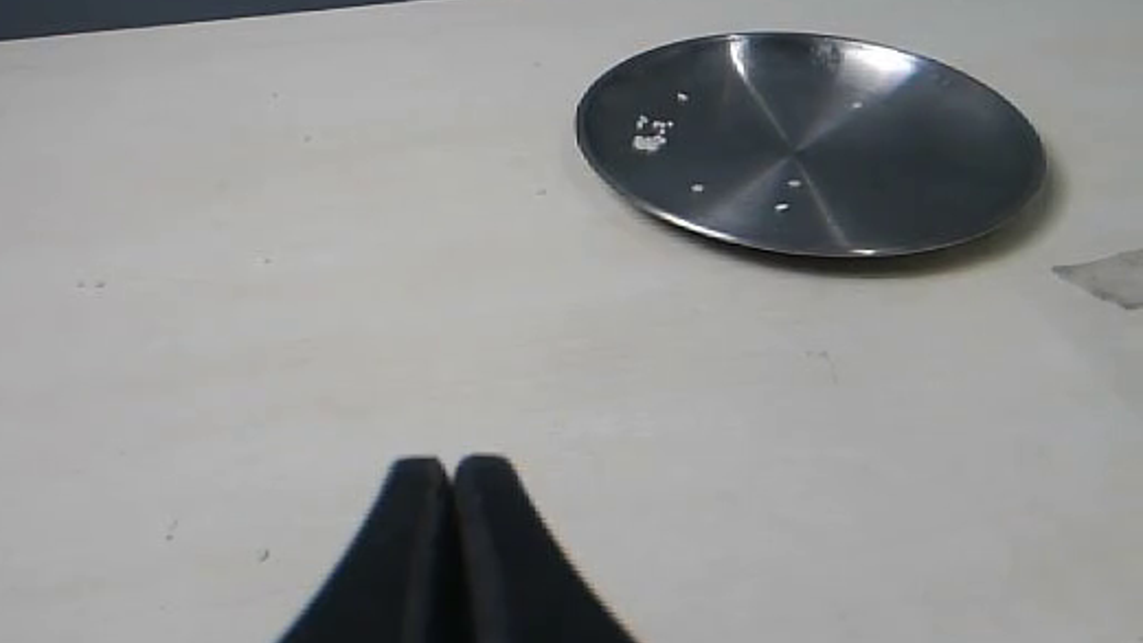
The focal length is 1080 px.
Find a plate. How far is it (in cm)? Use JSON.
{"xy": [812, 143], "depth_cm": 49.7}
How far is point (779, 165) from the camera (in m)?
0.48
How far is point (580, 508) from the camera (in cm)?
33.5
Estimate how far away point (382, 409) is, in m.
0.37
